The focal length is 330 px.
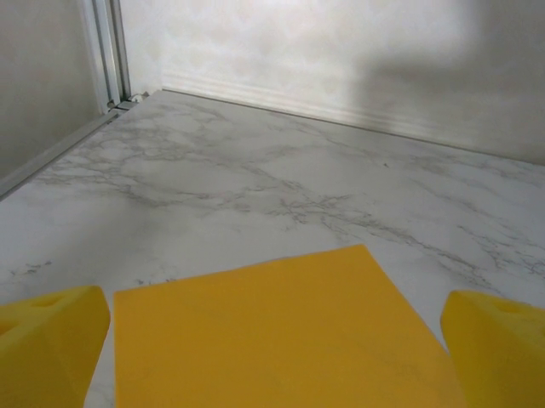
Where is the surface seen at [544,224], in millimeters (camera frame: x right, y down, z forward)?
(284, 23, 343)

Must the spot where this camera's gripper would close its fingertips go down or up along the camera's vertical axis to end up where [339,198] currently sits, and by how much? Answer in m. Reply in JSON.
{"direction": "up", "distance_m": 0.034}

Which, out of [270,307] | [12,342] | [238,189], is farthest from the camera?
[238,189]

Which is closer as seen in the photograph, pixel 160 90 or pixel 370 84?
pixel 370 84

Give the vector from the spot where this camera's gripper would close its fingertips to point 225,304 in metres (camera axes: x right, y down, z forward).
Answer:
(-0.032, 0.039, 0.127)

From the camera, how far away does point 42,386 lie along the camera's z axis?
2.75 inches

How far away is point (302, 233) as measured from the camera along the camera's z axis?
287mm

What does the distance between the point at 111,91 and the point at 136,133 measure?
0.144 m

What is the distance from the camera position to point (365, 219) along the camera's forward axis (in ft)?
1.027

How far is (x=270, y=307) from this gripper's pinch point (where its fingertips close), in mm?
136

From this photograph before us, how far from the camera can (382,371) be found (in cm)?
20.0

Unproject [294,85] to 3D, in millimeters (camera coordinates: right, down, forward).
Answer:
(32, -164, 464)

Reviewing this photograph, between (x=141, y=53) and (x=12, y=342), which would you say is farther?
(x=141, y=53)

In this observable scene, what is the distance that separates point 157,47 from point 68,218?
1.004 ft

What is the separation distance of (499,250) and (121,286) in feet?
1.050

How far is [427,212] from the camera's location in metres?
0.335

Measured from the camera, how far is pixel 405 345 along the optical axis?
21.5cm

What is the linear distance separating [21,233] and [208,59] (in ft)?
1.071

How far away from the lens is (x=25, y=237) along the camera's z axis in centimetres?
24.6

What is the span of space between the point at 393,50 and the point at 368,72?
1.54 inches

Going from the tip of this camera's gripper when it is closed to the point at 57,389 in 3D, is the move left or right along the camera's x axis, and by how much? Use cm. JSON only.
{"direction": "left", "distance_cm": 4.9}

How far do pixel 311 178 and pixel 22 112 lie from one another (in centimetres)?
31.5

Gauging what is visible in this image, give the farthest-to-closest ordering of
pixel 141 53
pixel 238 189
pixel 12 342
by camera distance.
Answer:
pixel 141 53 → pixel 238 189 → pixel 12 342

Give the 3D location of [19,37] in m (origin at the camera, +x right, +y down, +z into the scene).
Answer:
(-0.253, -0.165, 0.331)

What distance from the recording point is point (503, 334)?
7.0 centimetres

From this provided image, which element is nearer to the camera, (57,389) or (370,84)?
(57,389)

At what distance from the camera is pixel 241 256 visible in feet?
0.847
